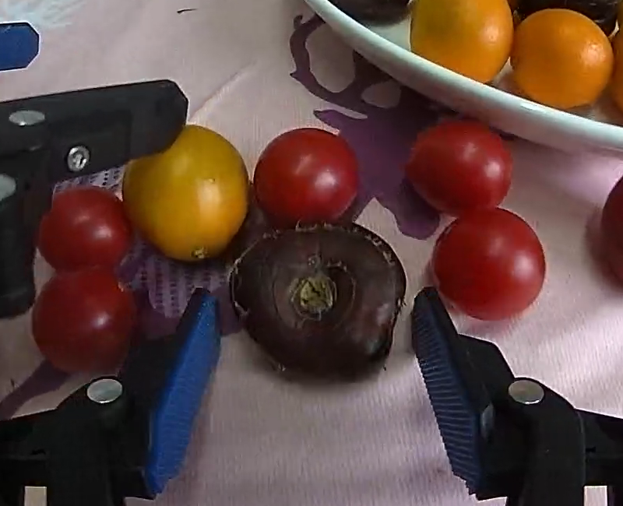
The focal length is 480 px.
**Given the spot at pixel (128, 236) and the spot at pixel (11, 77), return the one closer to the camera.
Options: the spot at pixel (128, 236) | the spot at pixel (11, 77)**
the spot at pixel (128, 236)

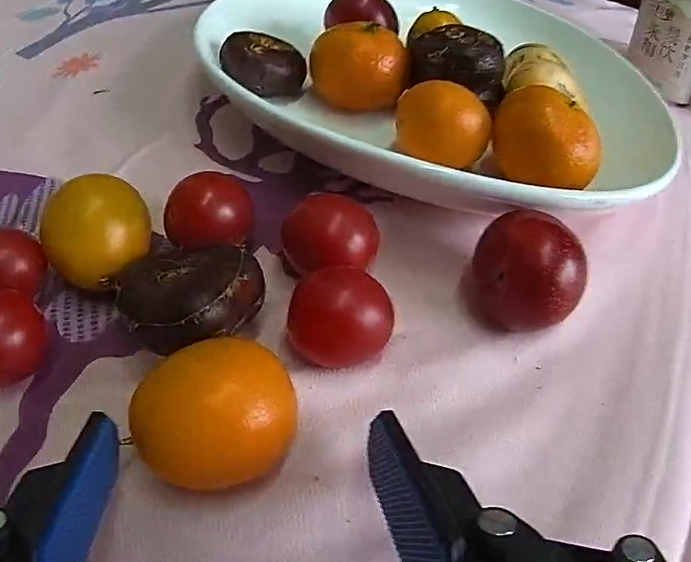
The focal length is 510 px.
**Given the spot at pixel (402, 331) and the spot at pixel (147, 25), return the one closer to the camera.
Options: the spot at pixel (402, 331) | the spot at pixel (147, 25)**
the spot at pixel (402, 331)

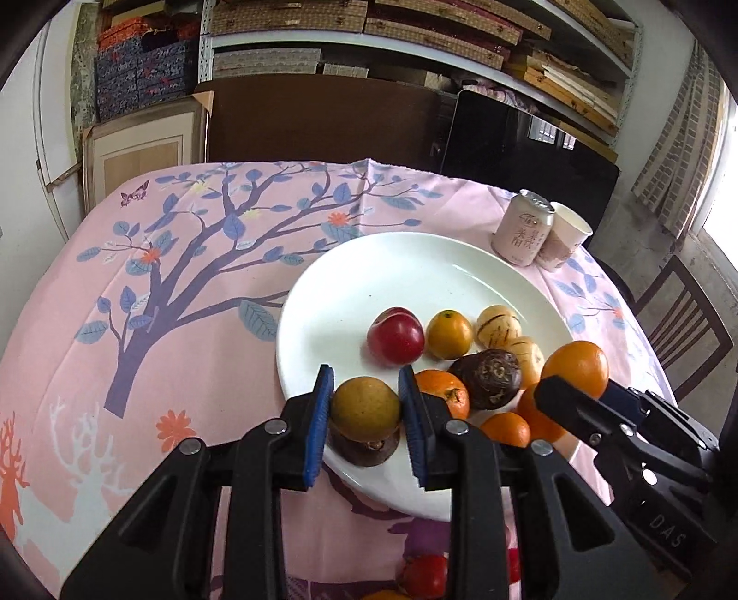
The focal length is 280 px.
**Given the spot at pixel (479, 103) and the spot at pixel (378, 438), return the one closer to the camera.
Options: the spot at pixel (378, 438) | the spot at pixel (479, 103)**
the spot at pixel (378, 438)

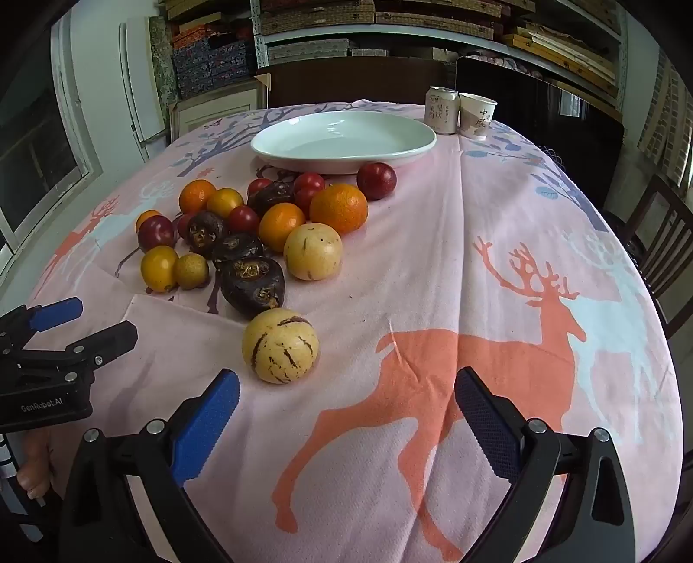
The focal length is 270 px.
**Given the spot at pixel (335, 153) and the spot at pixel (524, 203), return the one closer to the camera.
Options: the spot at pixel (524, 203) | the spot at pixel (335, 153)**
the spot at pixel (524, 203)

